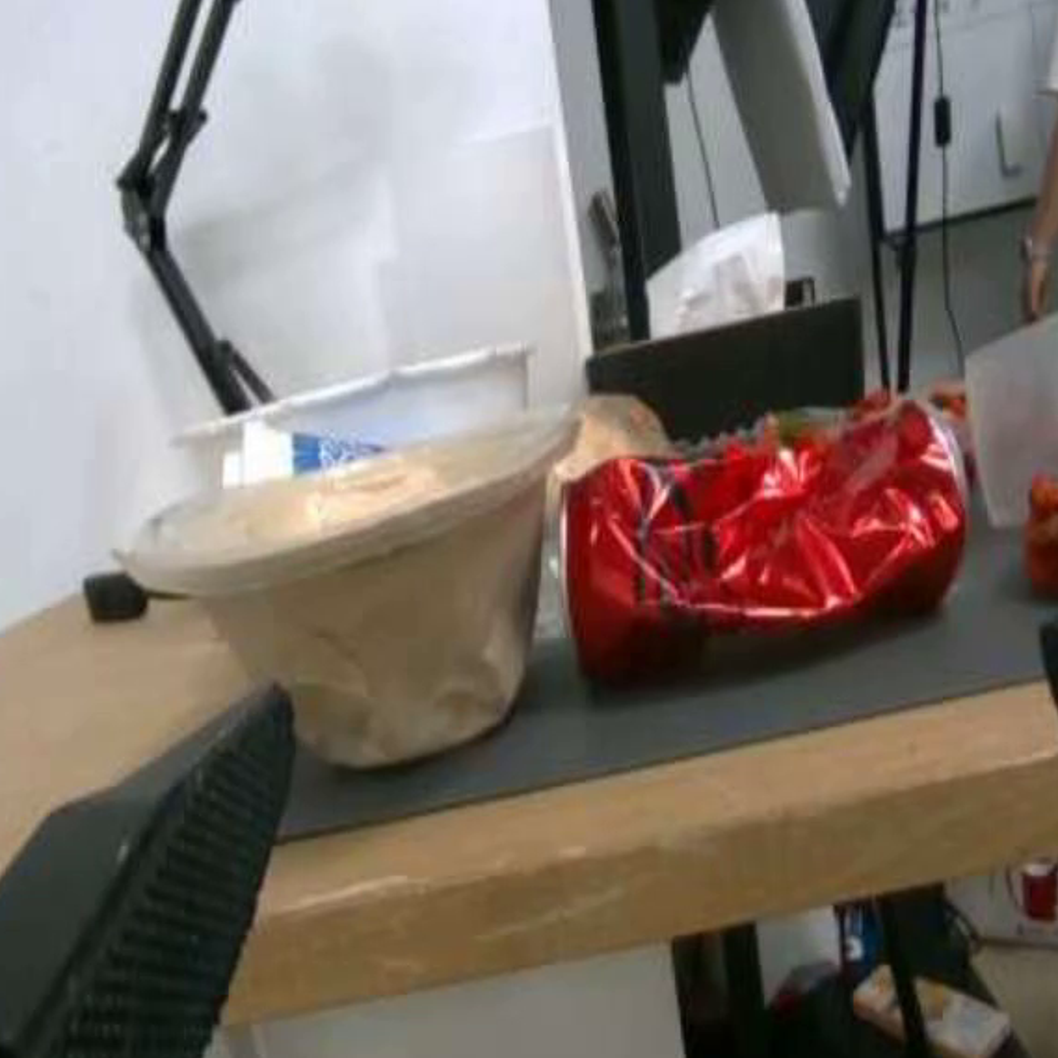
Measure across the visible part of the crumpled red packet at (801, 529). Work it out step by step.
Actual size ≈ 12.6 cm
Edge pixels: (568, 586), (964, 491)
Apparent size = sqrt((964 - 568)^2 + (586 - 491)^2) = 407 px
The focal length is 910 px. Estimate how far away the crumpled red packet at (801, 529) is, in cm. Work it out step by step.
Distance = focal length * actual size / apparent size = 910 * 12.6 / 407 = 28.2 cm
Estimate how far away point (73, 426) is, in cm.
83.8
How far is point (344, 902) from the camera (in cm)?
21.9
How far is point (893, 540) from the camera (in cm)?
28.0
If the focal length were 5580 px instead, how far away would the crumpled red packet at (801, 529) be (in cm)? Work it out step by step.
Distance = focal length * actual size / apparent size = 5580 * 12.6 / 407 = 172.7 cm
